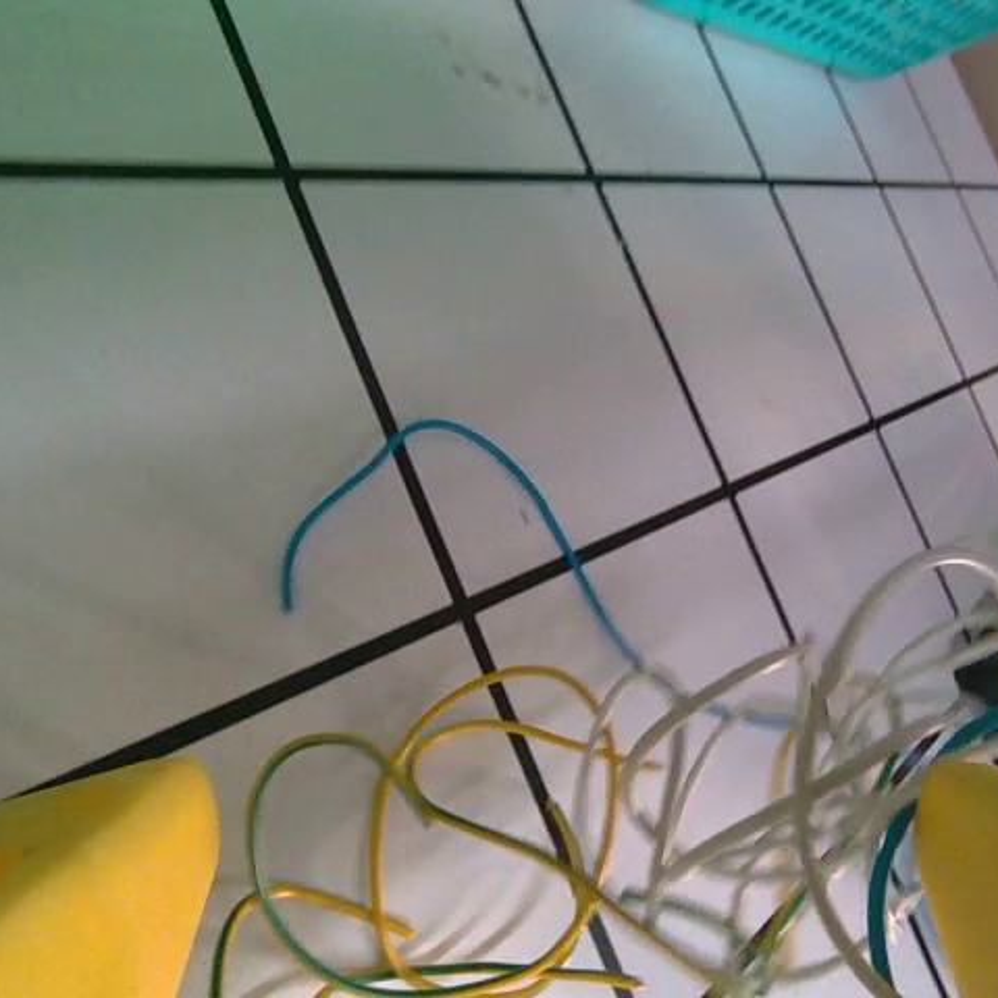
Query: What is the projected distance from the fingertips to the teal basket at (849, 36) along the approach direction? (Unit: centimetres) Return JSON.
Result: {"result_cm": 32.3}
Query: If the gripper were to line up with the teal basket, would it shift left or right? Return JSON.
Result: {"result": "right"}
